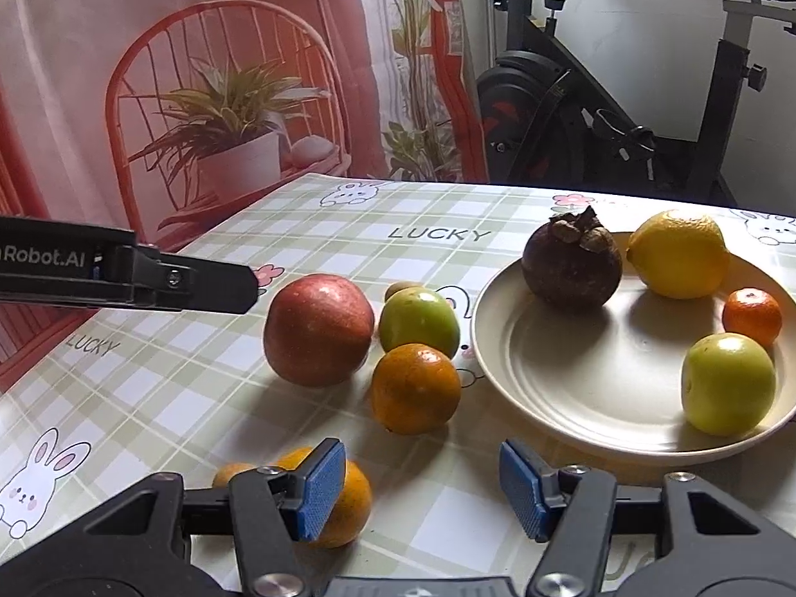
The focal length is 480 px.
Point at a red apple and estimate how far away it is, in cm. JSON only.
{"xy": [319, 321], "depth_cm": 24.8}
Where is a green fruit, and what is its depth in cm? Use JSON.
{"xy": [727, 371], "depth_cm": 17.1}
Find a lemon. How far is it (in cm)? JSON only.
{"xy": [677, 252], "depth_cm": 25.1}
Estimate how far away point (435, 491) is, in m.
0.21
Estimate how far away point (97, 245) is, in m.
0.10
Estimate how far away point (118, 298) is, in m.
0.11
